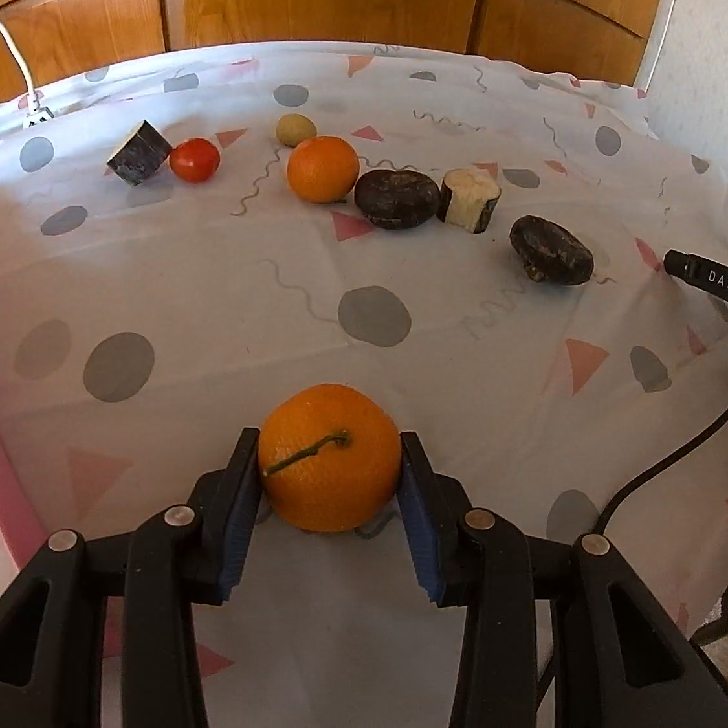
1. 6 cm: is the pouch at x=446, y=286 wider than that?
I can't see the pouch here.
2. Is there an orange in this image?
yep
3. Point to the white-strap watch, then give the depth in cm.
There isn't a white-strap watch in this view.
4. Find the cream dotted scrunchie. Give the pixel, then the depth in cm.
I don't see any cream dotted scrunchie in this image.
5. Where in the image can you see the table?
x=201, y=288
